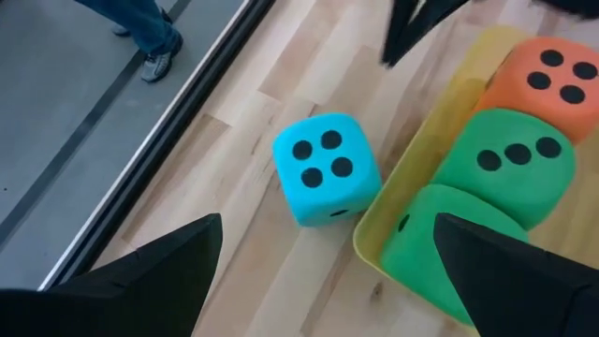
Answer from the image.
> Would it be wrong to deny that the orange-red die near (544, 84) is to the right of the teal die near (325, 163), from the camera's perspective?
yes
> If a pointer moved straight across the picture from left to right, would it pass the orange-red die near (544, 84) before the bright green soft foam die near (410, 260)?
no
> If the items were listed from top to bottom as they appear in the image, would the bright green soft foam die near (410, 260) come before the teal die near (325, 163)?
no
